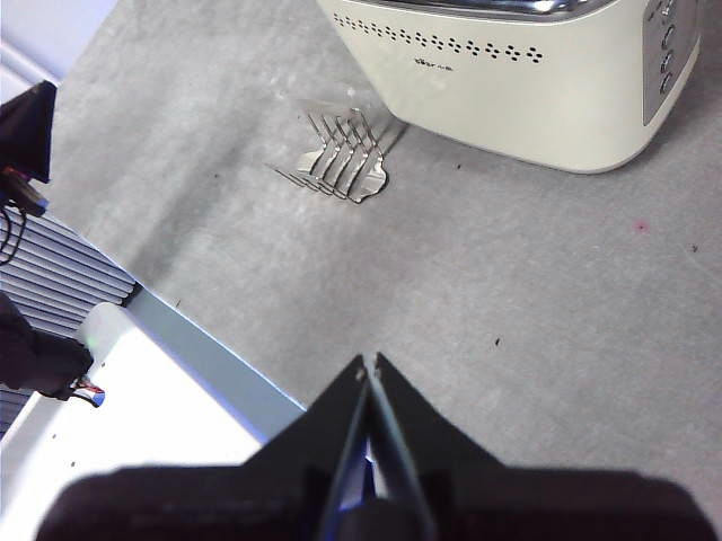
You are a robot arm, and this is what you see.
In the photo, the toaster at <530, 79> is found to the right of the gripper.
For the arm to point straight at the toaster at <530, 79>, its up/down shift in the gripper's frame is 67 millimetres up.
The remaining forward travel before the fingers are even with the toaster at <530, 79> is 229 millimetres.
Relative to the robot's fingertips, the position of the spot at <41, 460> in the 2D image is lower.
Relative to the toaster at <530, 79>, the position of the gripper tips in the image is lower.
